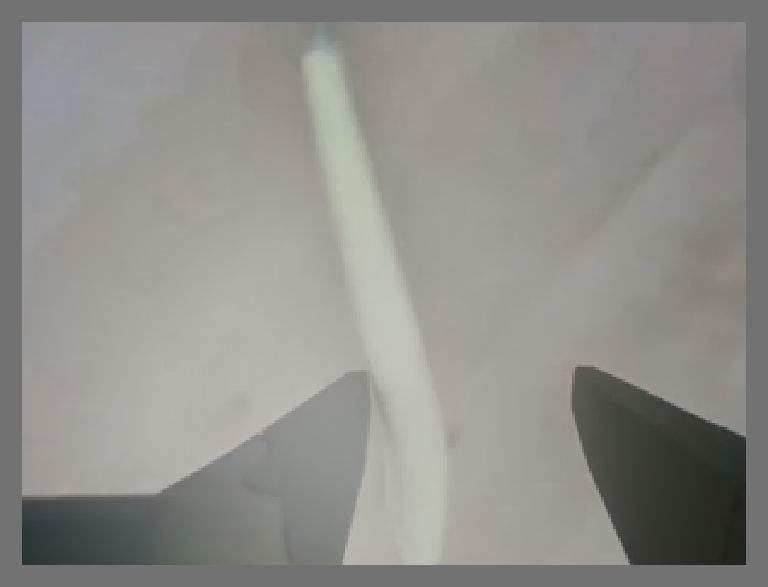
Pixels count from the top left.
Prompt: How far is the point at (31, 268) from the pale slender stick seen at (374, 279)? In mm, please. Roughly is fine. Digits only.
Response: 74

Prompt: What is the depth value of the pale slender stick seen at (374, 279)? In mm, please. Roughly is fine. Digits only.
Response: 109

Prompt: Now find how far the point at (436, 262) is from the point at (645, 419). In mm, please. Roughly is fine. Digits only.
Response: 54

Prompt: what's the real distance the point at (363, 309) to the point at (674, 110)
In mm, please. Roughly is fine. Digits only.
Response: 86

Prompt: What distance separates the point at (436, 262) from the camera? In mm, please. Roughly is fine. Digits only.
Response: 110

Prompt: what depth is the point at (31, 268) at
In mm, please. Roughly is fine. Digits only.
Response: 111

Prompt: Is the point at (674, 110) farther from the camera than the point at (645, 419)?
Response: yes

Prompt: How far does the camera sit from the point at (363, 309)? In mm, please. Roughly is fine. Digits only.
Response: 110

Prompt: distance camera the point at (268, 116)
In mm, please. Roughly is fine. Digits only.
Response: 110

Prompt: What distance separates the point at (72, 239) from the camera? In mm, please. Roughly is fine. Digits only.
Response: 111

